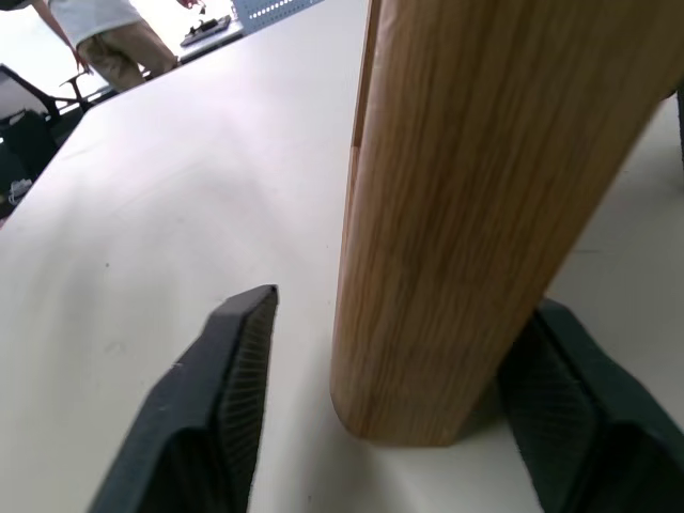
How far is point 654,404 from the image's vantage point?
0.060 metres

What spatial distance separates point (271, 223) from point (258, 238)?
0.034 ft

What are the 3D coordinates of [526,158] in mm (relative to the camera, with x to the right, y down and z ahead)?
(24, -12, 53)

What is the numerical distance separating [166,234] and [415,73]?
0.185m

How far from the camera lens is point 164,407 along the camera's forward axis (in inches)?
2.44

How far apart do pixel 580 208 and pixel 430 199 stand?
0.020 meters

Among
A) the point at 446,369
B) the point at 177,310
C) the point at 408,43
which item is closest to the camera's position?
the point at 408,43

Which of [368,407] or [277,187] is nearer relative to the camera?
[368,407]

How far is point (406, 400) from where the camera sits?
0.262 feet

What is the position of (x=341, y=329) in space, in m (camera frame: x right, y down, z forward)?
(0.001, 0.014, 0.080)

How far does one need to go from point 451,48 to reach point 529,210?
23 mm

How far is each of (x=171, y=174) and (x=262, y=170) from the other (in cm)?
8.3

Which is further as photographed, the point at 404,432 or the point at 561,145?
the point at 404,432

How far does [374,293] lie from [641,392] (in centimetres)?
4.2

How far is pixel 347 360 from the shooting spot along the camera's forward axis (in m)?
0.082

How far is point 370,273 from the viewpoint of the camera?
66 mm

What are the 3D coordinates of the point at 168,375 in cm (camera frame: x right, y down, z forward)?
(-2.7, 1.9, 6.6)

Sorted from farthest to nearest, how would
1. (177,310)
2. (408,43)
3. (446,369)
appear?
(177,310) → (446,369) → (408,43)

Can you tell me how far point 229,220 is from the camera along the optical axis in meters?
0.198

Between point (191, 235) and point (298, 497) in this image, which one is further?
point (191, 235)

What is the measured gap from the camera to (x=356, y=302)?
0.071 meters

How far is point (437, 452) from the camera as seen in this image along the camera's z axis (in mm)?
89

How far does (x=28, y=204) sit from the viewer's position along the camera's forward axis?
0.351 m
